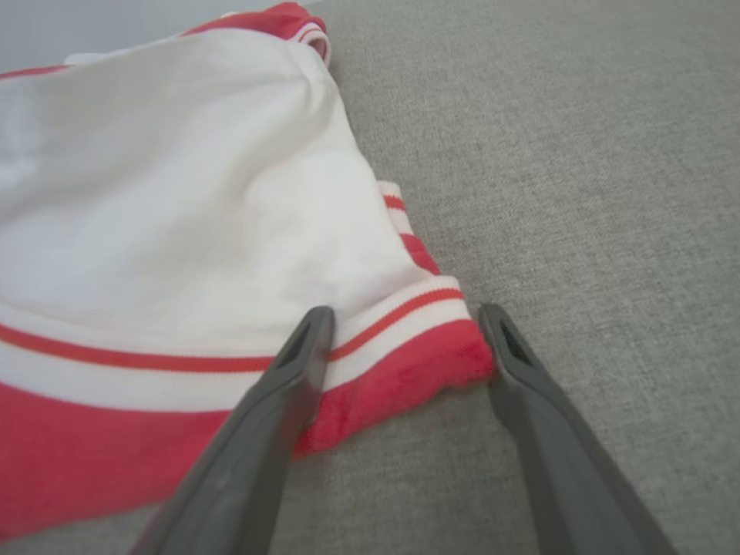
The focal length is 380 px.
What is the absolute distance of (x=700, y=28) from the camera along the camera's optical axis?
5.51 inches

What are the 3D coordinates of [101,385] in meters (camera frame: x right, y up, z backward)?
(-0.069, -0.028, -0.106)

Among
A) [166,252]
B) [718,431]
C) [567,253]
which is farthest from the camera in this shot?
[166,252]

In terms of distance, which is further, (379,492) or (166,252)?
(166,252)

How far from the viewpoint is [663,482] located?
0.070 metres

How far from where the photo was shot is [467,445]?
82 mm

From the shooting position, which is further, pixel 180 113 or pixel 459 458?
pixel 180 113

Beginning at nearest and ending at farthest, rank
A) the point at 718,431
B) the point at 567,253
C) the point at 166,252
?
the point at 718,431, the point at 567,253, the point at 166,252

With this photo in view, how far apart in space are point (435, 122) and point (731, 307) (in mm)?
106

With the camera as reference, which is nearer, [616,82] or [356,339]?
[356,339]

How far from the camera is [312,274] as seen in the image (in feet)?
0.357

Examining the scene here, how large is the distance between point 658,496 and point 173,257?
13.5 centimetres

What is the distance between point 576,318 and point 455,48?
5.39 inches

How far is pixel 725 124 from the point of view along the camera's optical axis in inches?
4.26

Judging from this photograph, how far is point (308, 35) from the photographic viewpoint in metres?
0.149

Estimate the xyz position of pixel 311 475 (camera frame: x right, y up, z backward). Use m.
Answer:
(-0.013, -0.044, -0.087)

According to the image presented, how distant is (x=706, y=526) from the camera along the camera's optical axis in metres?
0.065

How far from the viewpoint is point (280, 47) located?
0.461ft

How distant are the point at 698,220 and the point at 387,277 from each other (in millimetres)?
87

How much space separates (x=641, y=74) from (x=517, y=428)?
14.2 cm

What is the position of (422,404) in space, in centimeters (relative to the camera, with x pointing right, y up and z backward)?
(1.3, -3.0, -8.8)

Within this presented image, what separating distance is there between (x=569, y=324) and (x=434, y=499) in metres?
0.051

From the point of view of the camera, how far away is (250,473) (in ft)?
0.216
